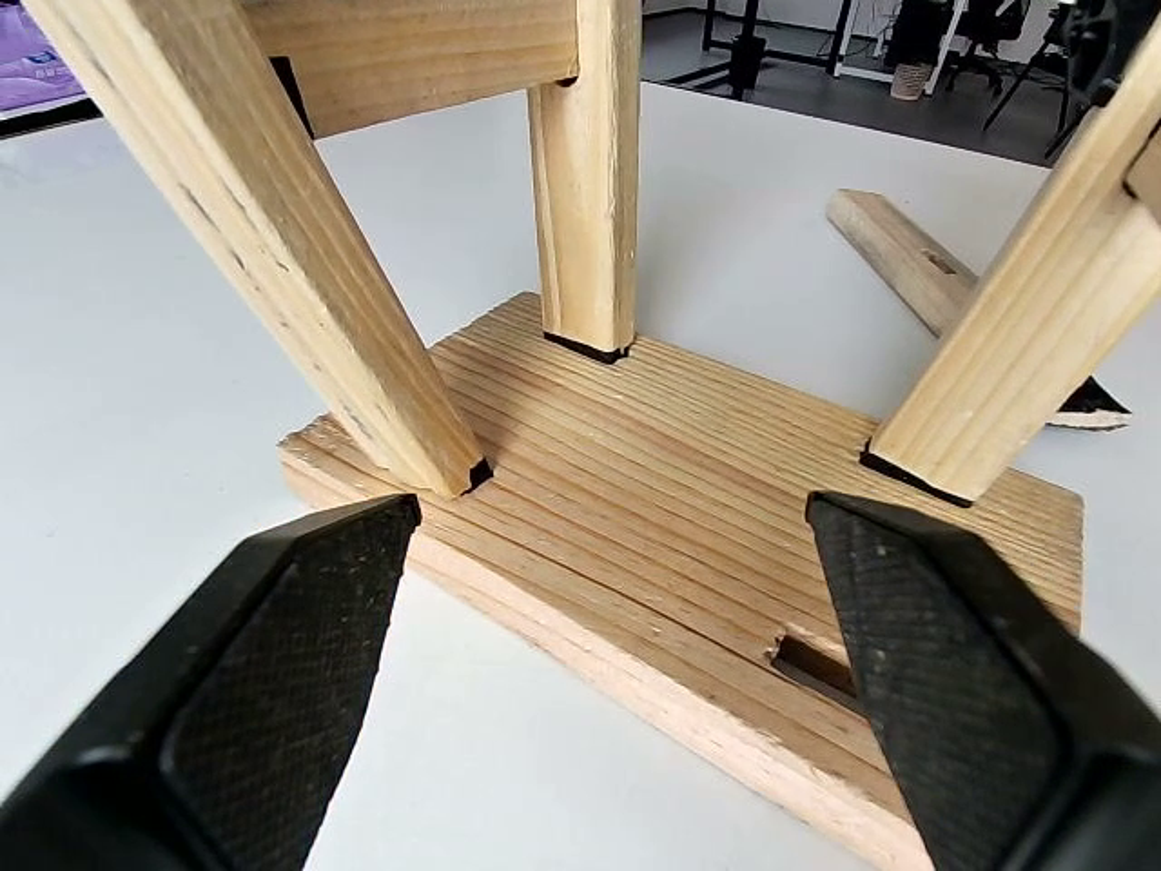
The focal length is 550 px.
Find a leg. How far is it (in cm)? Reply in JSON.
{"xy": [167, 68], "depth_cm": 8.7}
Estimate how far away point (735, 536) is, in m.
0.168
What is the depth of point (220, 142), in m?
0.095
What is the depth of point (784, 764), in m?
0.125
